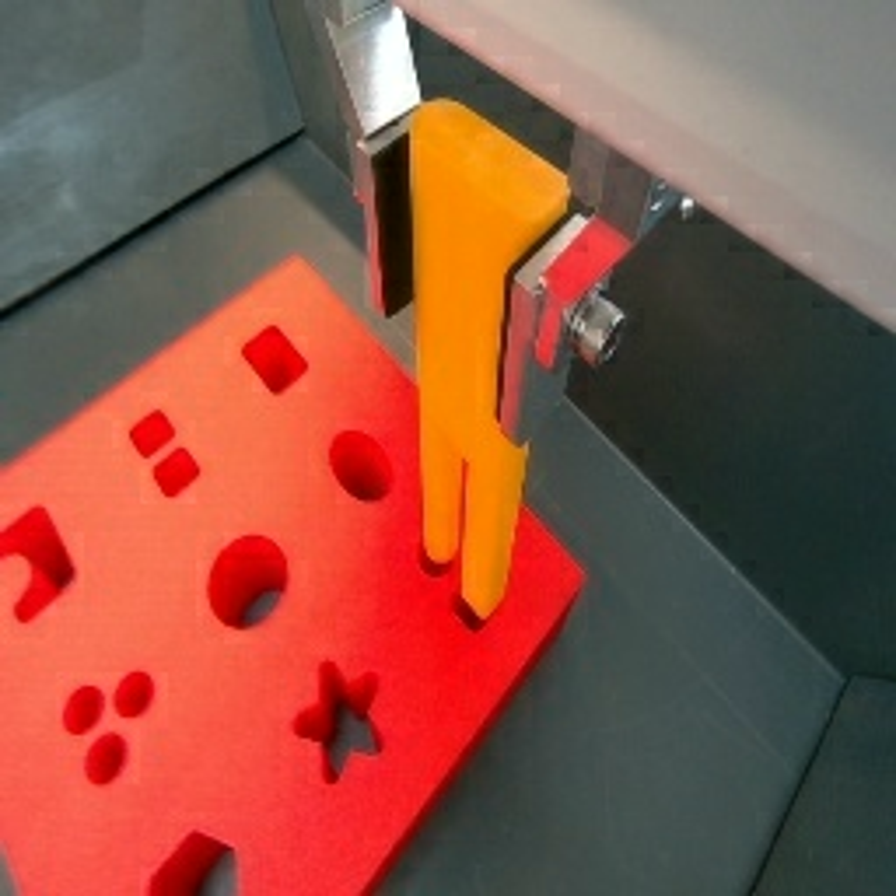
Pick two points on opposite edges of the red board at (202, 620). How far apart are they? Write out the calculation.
Actual span ~ 23.2 cm
Edges: (42, 442), (400, 840)
Span in pixels = sqrt((400 - 42)**2 + (840 - 442)**2) = 535 px
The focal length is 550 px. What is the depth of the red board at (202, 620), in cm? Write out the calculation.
Depth = focal length * actual span / span in pixels = 550 * 23.2 / 535 = 23.9 cm
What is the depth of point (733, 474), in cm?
30.3
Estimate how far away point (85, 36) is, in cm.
39.6
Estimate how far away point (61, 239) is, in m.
0.390
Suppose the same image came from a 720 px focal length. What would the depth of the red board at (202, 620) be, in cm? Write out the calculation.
Depth = focal length * actual span / span in pixels = 720 * 23.2 / 535 = 31.2 cm
